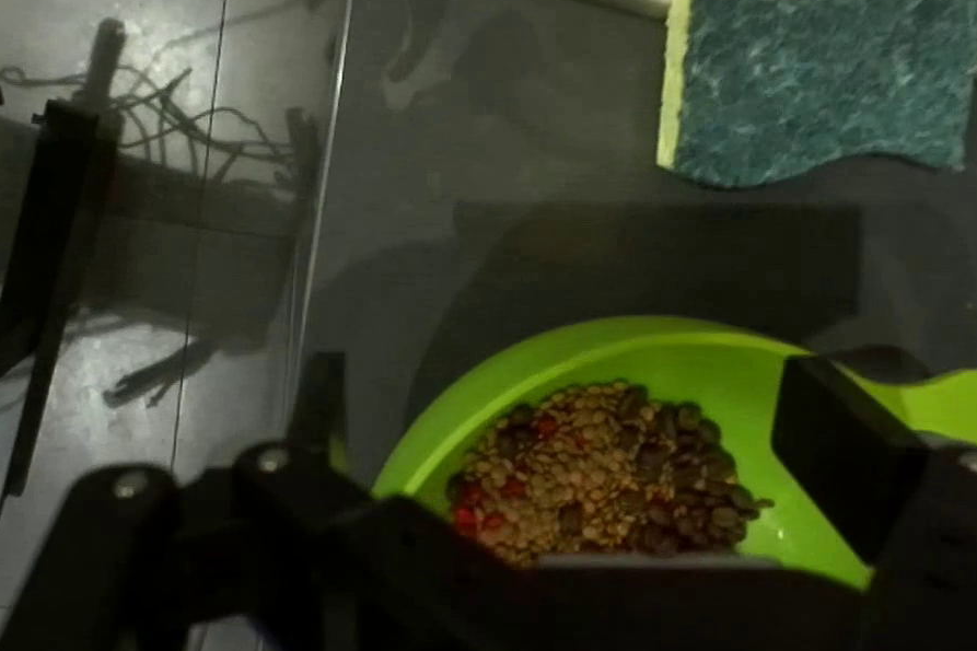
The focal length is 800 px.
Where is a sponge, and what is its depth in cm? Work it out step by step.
Pixel: (816, 76)
Edges: (664, 82), (976, 66)
Size in the image = √((976 − 664)² + (82 − 66)²) = 312 px
Physical size ≈ 10.9 cm
Distance = focal length × physical size / size in the image = 800 × 10.9 / 312 = 27.9 cm
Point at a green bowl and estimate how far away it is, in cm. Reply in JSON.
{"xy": [705, 362], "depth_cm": 25.9}
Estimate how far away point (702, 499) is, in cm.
29.5
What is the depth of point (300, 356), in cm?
28.9
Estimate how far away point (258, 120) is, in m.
1.101
